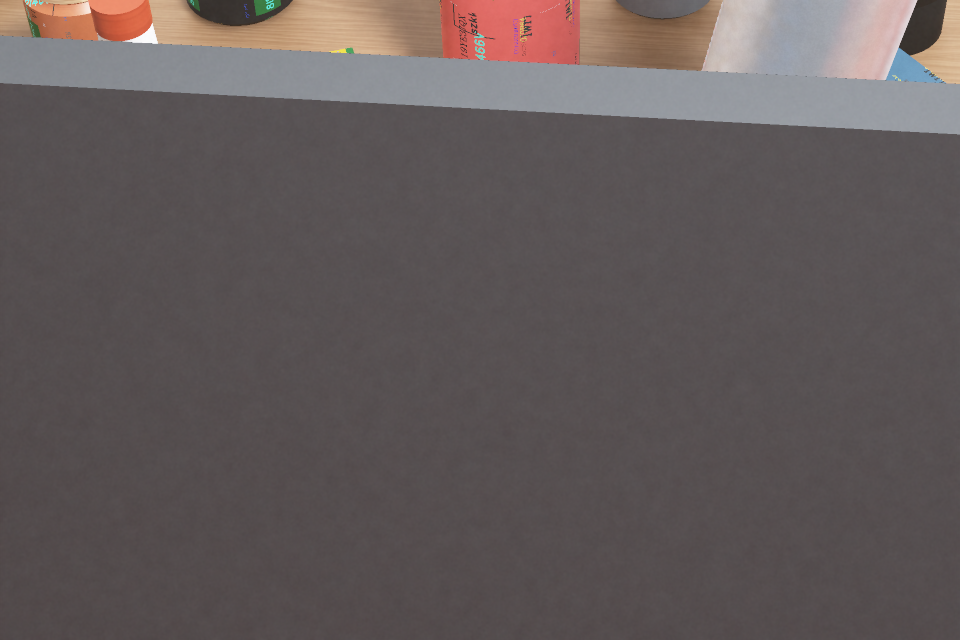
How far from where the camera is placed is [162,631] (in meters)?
0.690

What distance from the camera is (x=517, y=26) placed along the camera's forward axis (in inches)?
44.21

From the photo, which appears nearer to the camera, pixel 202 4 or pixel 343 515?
pixel 343 515

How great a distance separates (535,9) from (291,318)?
0.601 meters

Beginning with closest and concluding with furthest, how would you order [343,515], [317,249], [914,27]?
[317,249] → [343,515] → [914,27]

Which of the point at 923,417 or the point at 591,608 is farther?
the point at 591,608

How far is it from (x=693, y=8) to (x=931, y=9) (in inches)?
6.34

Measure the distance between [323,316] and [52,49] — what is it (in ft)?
0.361

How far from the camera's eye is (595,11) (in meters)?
1.297

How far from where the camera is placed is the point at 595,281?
52.5 cm

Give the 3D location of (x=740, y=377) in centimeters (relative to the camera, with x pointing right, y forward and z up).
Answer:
(7.7, 54.7, -1.7)

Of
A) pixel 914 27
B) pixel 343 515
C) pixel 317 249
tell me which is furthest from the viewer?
pixel 914 27

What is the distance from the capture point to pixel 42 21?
1127mm

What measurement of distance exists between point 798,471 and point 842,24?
267 millimetres

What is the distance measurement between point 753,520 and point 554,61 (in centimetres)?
60.3

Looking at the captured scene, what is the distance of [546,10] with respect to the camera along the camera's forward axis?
1.121 meters

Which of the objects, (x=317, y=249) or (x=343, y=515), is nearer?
(x=317, y=249)

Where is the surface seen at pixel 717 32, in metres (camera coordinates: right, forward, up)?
(0.105, 0.824, 0.128)

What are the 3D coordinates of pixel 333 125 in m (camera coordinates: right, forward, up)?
(-0.039, 0.494, 0.052)

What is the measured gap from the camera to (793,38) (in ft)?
2.573

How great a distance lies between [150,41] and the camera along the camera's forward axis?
0.960m

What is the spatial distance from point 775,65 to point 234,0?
576 millimetres

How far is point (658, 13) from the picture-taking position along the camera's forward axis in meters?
1.280
